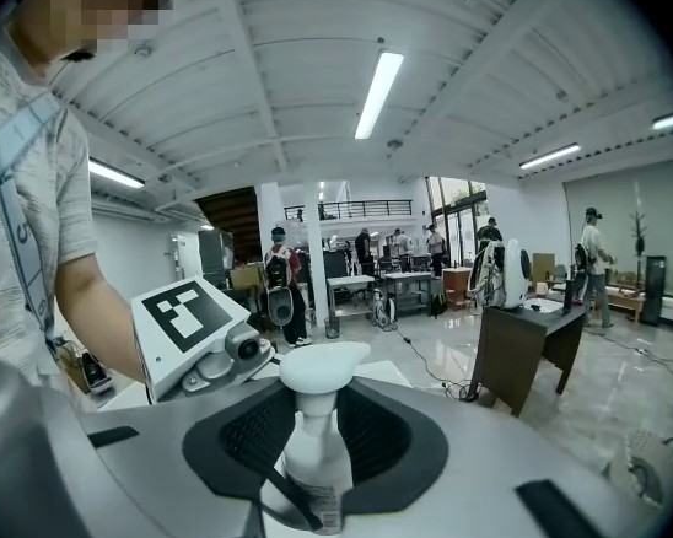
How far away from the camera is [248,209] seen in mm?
3609

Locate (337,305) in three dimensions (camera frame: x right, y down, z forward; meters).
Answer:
(0.015, 0.663, 3.351)

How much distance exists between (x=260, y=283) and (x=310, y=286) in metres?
0.858

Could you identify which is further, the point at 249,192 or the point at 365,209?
the point at 365,209

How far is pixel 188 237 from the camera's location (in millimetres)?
4180

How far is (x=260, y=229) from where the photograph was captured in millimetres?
3116

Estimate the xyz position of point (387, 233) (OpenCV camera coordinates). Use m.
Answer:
(1.309, -0.903, 4.717)

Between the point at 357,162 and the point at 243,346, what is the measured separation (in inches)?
139.13

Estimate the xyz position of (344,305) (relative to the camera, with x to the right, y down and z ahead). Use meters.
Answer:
(0.149, 0.657, 3.326)

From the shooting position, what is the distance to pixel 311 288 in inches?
127.03

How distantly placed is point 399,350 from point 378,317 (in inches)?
32.19

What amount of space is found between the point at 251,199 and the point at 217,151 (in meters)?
1.576

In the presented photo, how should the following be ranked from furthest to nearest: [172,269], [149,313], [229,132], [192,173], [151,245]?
1. [172,269]
2. [151,245]
3. [192,173]
4. [229,132]
5. [149,313]

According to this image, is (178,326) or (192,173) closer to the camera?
(178,326)

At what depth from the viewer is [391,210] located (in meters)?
4.673

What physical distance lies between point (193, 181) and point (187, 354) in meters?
3.760

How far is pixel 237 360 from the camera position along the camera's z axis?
11.9 centimetres

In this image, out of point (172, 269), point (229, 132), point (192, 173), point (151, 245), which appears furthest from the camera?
point (172, 269)

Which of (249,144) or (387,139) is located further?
(387,139)

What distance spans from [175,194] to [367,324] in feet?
13.895

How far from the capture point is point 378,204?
15.199 feet

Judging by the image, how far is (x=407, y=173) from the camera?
3198 millimetres

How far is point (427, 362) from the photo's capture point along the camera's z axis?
5.567 feet
